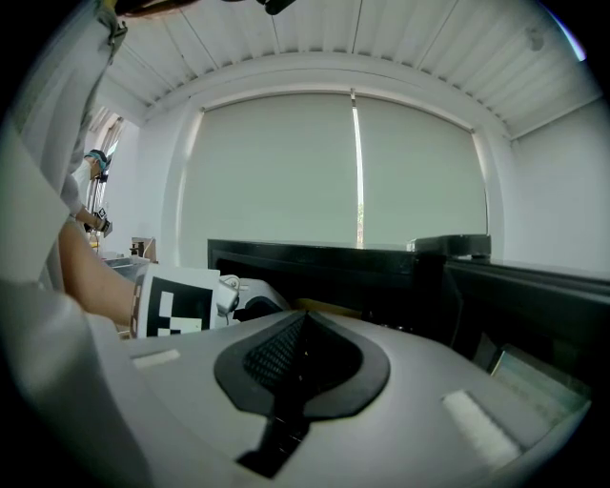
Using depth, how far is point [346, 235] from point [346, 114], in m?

Straight line: 1.153 metres.

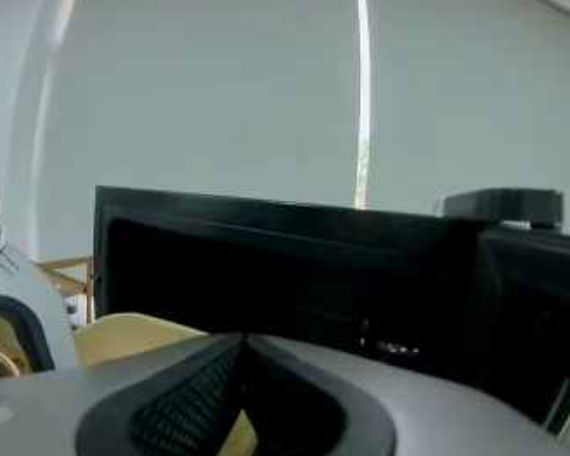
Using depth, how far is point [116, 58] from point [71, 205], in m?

Straight line: 0.855 metres.

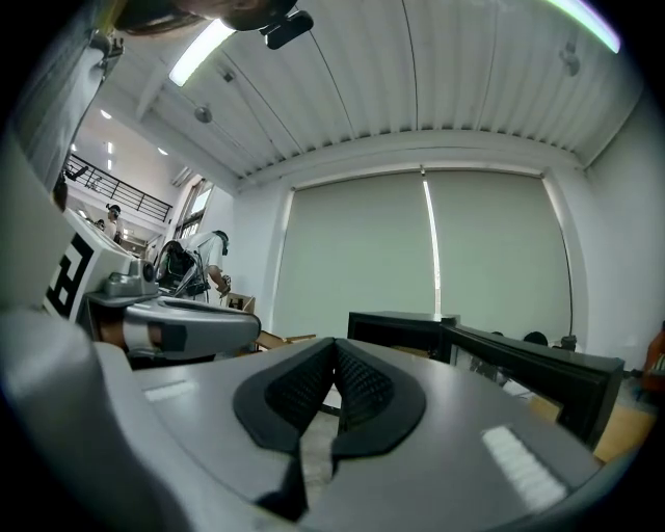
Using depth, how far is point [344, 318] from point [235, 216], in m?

Straight line: 2.347 metres.

